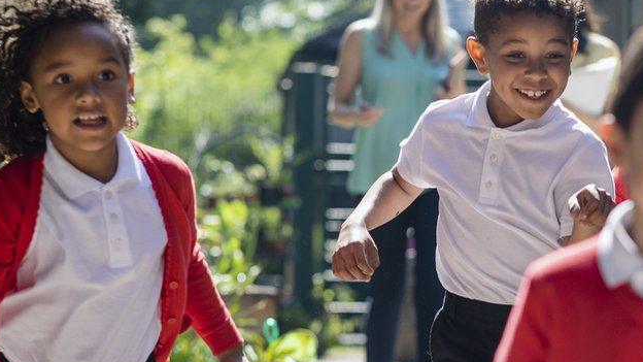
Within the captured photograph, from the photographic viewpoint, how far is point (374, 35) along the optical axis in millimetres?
6275

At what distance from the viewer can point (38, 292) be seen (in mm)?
3033

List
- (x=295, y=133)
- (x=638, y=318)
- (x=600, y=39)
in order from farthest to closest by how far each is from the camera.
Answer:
(x=295, y=133), (x=600, y=39), (x=638, y=318)

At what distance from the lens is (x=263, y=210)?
35.2ft

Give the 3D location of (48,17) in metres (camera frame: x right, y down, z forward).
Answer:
(-0.59, -0.35, 3.22)

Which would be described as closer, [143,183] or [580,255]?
[580,255]

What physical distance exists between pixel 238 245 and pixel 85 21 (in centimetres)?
472

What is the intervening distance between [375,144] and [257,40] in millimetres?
30547

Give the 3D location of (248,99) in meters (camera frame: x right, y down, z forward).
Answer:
(-0.92, -1.04, 18.79)

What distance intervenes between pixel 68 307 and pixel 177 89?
59.8ft

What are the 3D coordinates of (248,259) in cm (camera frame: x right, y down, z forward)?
(-39, 42, 797)

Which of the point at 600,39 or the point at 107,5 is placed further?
the point at 600,39

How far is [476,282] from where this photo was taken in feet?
11.0

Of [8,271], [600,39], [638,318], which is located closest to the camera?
[638,318]

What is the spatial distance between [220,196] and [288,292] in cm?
82

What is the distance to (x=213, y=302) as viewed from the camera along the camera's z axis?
11.0 feet

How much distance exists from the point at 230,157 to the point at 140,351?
1637 cm

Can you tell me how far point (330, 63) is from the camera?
611 inches

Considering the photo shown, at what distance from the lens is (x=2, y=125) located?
3.26m

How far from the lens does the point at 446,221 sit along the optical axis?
11.3 ft

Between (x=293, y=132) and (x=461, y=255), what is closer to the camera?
(x=461, y=255)

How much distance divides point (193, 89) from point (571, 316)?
24.3 meters

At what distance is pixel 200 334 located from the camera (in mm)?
3384
